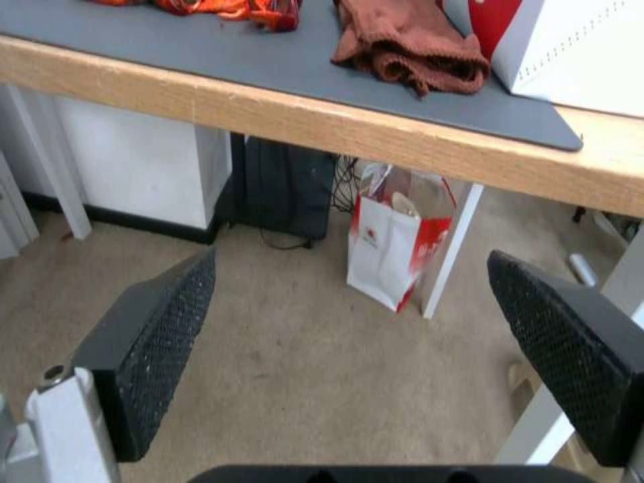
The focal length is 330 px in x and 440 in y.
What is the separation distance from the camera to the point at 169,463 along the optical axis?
0.771 m

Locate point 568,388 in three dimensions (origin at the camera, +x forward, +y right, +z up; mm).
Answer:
(86, 65, -28)

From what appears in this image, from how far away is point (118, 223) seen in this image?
3.949ft

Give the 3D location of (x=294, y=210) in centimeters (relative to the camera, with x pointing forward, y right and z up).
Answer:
(124.7, -11.2, 9.6)

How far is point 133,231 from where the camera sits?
3.904 ft

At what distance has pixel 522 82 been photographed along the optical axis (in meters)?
0.263

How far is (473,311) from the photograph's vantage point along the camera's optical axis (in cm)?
113.2

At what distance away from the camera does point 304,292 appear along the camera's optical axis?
1112 millimetres

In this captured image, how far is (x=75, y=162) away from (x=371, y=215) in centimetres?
101.6

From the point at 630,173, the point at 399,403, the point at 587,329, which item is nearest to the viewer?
the point at 587,329

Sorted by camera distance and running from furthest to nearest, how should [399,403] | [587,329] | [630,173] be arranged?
[399,403], [630,173], [587,329]

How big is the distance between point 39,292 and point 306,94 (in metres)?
1.205

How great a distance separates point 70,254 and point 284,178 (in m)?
0.782

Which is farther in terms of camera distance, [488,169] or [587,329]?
[488,169]

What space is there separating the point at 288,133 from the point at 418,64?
0.109 m

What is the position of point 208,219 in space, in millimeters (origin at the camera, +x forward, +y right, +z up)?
(1188, -417, 68)

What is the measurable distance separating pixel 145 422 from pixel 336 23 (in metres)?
0.330

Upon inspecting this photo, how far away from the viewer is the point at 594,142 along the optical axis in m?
0.235

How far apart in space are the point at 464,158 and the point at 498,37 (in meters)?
0.130

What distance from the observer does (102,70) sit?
221 millimetres

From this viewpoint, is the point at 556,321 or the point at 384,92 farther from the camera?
the point at 384,92

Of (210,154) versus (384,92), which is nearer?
(384,92)

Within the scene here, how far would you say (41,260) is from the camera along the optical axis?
3.576 ft
